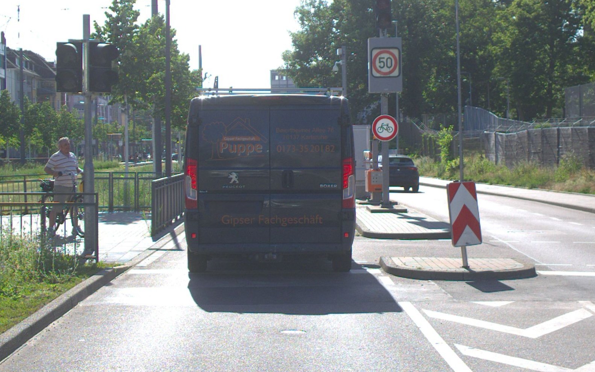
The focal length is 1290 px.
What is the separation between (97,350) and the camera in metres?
9.77

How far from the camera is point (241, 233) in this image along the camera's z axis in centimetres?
1460

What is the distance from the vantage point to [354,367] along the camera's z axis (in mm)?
9098

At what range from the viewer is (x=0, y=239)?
1591 cm

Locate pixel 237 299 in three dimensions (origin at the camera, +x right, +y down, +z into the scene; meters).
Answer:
(-0.61, 1.15, 13.20)

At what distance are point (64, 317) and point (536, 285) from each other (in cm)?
570

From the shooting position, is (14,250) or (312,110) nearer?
(312,110)

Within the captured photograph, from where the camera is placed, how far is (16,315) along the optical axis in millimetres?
11072

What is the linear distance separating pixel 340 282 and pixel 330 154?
1515mm

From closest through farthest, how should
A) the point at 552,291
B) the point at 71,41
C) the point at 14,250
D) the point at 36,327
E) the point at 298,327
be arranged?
1. the point at 36,327
2. the point at 298,327
3. the point at 552,291
4. the point at 14,250
5. the point at 71,41

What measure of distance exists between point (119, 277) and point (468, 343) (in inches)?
222

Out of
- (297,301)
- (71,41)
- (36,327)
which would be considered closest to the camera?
(36,327)

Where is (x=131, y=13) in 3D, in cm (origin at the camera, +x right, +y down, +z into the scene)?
(-445, -459, 3451)

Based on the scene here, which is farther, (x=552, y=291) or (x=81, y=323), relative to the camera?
(x=552, y=291)

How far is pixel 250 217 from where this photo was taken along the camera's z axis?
1462cm

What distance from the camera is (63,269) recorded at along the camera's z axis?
15.2 metres

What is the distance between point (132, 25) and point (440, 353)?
994 inches

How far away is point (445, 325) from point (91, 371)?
3.68 meters

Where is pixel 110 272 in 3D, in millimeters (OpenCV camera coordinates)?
(-2161, 992, 14938)

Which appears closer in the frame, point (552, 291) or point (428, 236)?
point (552, 291)

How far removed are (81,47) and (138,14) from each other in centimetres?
1530

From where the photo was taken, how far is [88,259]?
15.8 m

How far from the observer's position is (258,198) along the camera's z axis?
14.6 m
